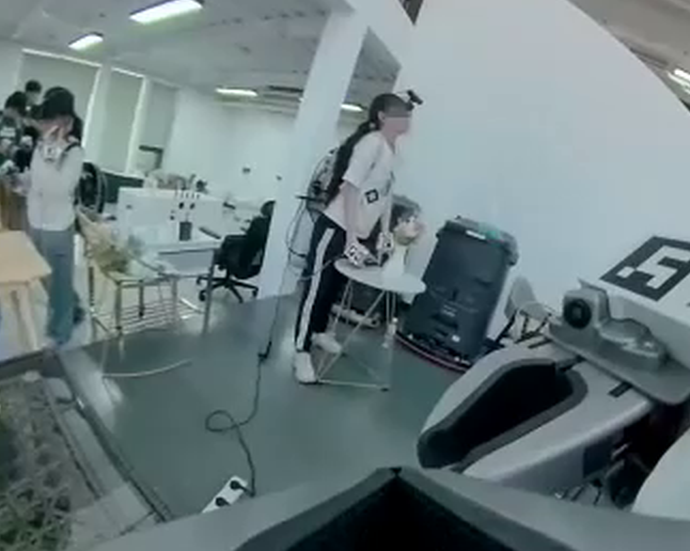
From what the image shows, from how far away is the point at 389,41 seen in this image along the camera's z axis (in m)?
2.652

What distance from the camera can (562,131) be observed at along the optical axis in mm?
2326

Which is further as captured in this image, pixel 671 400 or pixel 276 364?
pixel 276 364

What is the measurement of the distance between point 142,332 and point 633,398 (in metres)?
2.154

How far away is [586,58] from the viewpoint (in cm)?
212.3

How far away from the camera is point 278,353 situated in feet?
6.390

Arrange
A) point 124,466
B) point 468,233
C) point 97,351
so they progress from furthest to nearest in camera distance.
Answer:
point 468,233 → point 97,351 → point 124,466

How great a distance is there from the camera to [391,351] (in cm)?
231.7

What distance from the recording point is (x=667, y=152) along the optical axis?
1898 millimetres

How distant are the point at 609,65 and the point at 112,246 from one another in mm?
3762

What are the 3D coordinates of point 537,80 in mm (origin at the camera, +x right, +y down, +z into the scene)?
(1632, -1791, 2369)

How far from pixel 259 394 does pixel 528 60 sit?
132.56 inches

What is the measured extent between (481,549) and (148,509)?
1.454 ft

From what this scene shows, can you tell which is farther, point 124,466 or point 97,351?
point 97,351

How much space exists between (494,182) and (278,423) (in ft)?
8.441

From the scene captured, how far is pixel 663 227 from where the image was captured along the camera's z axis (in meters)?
1.981

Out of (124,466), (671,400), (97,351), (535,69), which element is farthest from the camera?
(535,69)

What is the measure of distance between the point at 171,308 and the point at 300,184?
4.288 ft

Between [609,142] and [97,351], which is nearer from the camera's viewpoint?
[97,351]

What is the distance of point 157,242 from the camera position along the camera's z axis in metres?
1.779

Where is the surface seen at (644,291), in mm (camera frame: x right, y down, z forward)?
(147, 4, 120)

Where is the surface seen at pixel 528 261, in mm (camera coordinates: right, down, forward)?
(1605, -151, 2570)

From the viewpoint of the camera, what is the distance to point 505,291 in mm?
2347
